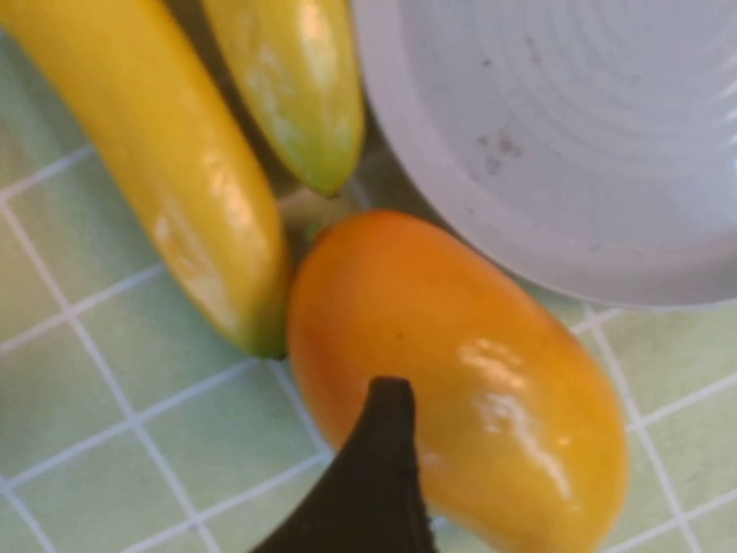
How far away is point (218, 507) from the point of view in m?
0.229

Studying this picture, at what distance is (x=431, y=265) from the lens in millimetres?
171

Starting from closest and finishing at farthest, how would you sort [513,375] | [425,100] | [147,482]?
[513,375]
[425,100]
[147,482]

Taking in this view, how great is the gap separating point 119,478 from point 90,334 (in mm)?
49

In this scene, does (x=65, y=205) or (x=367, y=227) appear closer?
(x=367, y=227)

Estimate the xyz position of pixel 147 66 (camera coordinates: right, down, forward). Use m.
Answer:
(-0.053, -0.054, 0.172)

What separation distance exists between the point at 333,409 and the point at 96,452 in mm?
95

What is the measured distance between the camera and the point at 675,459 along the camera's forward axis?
0.754 ft

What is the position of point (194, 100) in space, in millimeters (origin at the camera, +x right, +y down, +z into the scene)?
(-43, -47, 176)

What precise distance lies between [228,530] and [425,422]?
10.1 cm

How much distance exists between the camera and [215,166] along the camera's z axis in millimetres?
179

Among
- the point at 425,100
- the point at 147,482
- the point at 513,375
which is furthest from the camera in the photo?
the point at 147,482

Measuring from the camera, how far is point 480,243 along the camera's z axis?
199mm

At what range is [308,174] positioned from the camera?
7.35 inches

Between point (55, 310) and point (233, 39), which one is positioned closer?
point (233, 39)

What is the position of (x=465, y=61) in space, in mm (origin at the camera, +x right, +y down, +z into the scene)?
(29, -64, 200)

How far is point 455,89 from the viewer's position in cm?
20.0

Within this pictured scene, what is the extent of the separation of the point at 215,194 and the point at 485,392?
84mm

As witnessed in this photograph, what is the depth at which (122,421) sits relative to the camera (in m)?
0.223

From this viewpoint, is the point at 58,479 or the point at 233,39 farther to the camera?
the point at 58,479

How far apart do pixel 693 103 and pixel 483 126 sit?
2.53 inches

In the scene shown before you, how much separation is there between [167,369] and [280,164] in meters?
0.074

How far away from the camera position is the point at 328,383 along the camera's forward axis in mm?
172
